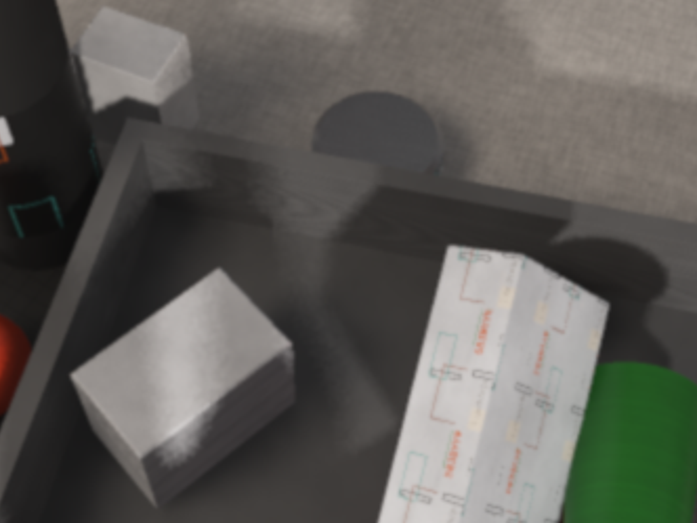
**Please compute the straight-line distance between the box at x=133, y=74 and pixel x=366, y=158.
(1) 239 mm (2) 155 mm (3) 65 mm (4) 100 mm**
(2) 155 mm

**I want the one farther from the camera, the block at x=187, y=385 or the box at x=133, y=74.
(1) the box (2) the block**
(1) the box

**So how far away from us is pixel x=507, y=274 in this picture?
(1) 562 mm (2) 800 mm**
(1) 562 mm

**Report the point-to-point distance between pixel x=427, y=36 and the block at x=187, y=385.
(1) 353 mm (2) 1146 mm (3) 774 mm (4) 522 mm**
(1) 353 mm

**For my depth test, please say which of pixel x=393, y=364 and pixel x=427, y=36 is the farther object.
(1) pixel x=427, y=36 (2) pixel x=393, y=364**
(1) pixel x=427, y=36

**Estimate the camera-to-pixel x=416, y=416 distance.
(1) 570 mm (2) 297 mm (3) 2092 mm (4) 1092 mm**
(1) 570 mm

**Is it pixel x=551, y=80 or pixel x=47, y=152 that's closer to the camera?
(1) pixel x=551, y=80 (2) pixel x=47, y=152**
(2) pixel x=47, y=152

